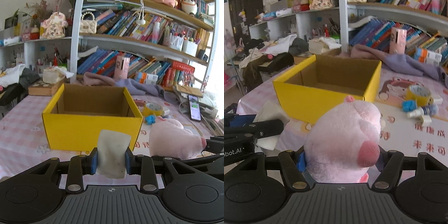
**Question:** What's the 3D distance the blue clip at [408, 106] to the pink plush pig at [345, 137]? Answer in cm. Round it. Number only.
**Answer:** 34

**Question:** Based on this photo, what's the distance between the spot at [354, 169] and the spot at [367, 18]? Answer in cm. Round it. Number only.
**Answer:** 77

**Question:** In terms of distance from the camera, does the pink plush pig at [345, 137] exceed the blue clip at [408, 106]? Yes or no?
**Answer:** no

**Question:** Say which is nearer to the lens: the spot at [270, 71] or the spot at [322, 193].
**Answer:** spot at [322, 193]

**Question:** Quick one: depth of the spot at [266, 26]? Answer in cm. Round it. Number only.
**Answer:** 107

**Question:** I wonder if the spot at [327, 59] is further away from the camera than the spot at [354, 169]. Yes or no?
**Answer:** yes

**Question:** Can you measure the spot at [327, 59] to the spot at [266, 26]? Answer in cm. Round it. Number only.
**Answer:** 113

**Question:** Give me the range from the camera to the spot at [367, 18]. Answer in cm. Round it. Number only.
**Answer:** 62

